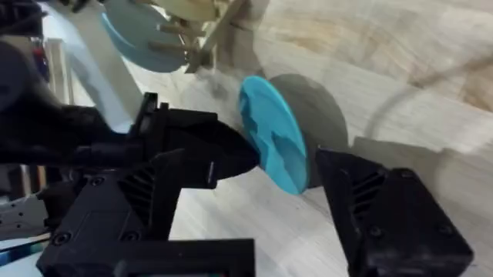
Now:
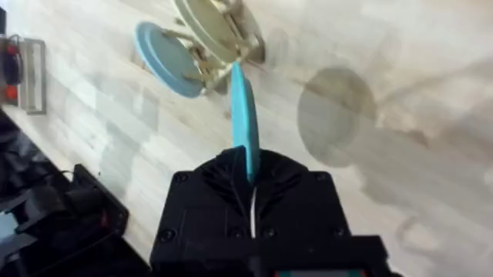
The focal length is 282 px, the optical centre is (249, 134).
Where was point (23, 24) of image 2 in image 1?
[52, 26]
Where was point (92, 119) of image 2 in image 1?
hidden
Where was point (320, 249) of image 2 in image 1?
on the gripper
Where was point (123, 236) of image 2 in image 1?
hidden
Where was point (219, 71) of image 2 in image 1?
[200, 39]
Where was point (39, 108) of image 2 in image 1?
hidden
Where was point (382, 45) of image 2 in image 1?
out of view
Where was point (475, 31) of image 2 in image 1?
out of view
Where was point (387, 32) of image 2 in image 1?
out of view
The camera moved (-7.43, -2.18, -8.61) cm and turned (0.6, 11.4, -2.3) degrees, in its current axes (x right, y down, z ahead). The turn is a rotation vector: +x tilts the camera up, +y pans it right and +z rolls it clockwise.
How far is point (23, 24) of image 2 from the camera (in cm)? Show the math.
In image 1: (52, 26)
Lens distortion: small
Without the rotation = (52, 26) rotated by (-0.6, -11.4, 2.3) degrees = (-39, -1)
Parallax in x = -39 - 23 = -62 px
Pixels from centre = -39 - 249 = -288 px
Depth = (focal length * move right - pixels from centre * move ahead) / parallax = (282 * (-7.43) - (-288) * (-8.61)) / (-62) = (-2095.26 - 2479.68) / (-62) = -4574.94 / (-62) = 73.8 cm
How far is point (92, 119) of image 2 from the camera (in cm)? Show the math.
In image 1: hidden, so can't triangulate
Estimated depth ~ 61.4 cm
